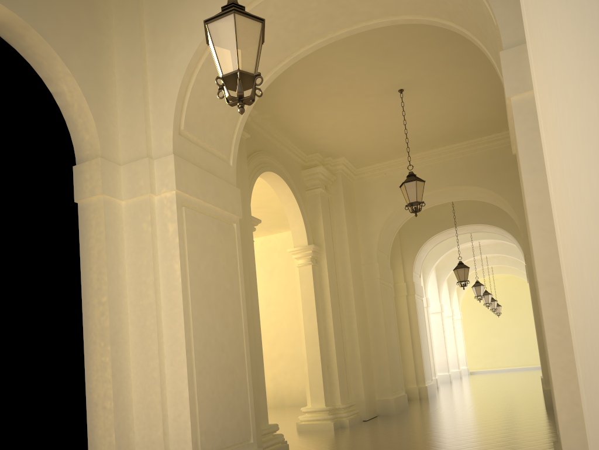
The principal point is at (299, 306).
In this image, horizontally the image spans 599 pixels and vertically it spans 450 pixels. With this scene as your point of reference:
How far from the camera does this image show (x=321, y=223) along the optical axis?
12.5m

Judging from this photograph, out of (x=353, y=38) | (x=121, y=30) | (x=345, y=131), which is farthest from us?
(x=345, y=131)

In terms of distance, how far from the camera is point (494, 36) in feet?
16.5

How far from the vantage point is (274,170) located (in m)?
10.9

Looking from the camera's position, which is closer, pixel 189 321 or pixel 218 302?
pixel 189 321

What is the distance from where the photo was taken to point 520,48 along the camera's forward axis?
440 cm

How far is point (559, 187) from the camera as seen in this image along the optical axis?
1.10 m

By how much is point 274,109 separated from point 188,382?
22.0 feet

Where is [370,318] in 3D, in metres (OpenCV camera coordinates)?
(1.89, 0.31, 13.62)

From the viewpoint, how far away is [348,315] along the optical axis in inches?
505

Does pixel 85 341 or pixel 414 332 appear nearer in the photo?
pixel 85 341

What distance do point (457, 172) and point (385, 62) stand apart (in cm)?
473

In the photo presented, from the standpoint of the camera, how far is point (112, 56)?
627 cm

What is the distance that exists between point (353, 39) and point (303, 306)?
5.83 meters

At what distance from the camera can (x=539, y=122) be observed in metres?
1.41

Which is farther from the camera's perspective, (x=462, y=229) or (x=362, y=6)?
(x=462, y=229)

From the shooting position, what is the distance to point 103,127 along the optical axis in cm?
596

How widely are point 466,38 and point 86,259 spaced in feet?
23.2

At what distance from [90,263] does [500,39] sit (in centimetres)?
477

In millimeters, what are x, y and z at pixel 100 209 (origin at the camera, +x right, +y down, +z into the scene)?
(-2262, -1104, 5819)

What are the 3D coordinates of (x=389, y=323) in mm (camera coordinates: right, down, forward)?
(2448, 459, 13968)

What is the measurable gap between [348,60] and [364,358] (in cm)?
694

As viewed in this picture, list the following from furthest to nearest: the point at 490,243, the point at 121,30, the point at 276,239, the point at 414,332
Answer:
1. the point at 490,243
2. the point at 276,239
3. the point at 414,332
4. the point at 121,30
